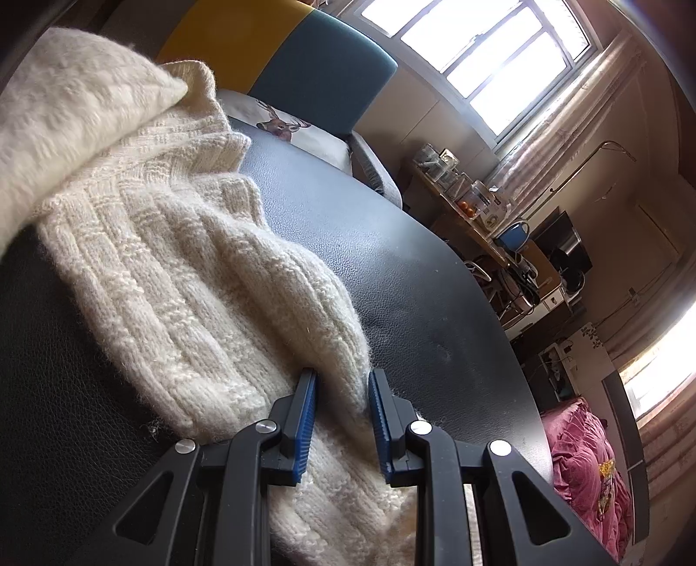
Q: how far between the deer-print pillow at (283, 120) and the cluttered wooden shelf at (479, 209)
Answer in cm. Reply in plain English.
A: About 98.2 cm, straight-line.
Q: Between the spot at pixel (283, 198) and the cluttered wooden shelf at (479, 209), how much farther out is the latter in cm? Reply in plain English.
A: Roughly 88.8 cm.
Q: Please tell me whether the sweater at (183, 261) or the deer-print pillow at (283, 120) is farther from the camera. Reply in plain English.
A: It's the deer-print pillow.
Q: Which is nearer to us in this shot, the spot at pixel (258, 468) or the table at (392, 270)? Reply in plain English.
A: It's the spot at pixel (258, 468).
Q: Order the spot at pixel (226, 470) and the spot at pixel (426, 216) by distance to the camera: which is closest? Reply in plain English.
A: The spot at pixel (226, 470), it seems.
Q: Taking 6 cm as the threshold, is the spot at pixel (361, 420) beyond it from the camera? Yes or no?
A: yes
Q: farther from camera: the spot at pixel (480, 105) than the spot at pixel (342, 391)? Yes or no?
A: yes
